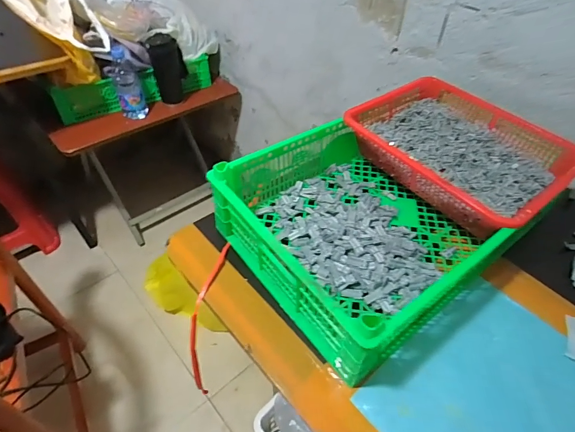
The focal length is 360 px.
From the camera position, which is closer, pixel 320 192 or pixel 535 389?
pixel 535 389

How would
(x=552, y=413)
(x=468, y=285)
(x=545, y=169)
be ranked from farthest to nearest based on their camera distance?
1. (x=545, y=169)
2. (x=468, y=285)
3. (x=552, y=413)

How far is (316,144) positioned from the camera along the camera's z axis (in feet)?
1.821

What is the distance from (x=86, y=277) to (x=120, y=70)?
2.519 feet

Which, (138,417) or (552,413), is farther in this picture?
(138,417)

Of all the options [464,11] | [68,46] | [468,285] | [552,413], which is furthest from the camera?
[68,46]

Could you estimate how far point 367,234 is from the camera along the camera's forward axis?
48.7 centimetres

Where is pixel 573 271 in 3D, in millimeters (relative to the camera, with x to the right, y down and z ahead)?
(406, 79, 492)

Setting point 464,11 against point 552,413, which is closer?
point 552,413

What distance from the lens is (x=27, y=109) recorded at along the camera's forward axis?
4.180ft

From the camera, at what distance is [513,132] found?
56.5 centimetres

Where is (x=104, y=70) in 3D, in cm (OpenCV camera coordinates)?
(-52.2, -41.7, 107.5)

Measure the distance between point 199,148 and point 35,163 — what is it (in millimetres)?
574

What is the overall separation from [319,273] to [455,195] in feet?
0.667

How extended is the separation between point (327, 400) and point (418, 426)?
9.2cm

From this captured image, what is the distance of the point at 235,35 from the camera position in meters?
1.180

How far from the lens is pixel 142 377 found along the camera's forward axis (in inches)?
44.20

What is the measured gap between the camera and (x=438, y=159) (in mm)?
582

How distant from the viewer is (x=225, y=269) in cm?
48.1

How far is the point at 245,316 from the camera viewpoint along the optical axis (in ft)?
1.475

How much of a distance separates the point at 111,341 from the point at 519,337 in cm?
117.3

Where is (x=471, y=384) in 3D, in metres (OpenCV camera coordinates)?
(0.199, 0.182, 0.383)

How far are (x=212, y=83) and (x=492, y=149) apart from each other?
3.251 ft
